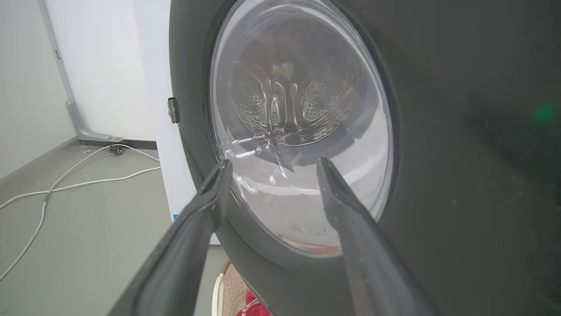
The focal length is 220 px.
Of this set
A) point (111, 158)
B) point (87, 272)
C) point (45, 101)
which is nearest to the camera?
point (87, 272)

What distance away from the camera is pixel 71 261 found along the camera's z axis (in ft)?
1.90

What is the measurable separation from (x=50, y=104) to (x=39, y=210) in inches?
17.84

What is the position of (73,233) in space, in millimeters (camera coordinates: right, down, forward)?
(-658, 263, 661)

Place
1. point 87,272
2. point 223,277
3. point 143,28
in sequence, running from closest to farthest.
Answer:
point 143,28 → point 223,277 → point 87,272

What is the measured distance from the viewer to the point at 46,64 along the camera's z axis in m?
0.82

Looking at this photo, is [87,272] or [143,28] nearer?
[143,28]

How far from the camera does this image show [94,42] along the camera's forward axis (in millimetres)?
861

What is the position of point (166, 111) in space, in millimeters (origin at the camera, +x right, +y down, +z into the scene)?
(-225, -80, 432)

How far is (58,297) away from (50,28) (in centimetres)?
99.1

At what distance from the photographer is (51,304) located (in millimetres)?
479

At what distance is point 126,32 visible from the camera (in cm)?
85.2

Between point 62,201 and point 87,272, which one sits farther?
point 62,201

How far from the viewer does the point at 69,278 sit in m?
0.54

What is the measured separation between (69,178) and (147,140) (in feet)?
1.16

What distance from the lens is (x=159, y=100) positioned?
1.387ft

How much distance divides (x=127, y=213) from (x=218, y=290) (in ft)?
1.80

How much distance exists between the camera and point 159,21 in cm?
35.9

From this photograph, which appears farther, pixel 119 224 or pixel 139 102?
pixel 139 102

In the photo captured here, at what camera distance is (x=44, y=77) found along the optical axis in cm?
82.3

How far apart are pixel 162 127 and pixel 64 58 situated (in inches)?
34.51

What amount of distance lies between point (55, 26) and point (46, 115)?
36.9 cm

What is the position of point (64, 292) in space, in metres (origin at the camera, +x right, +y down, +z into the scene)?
(-0.540, 0.358, 0.506)
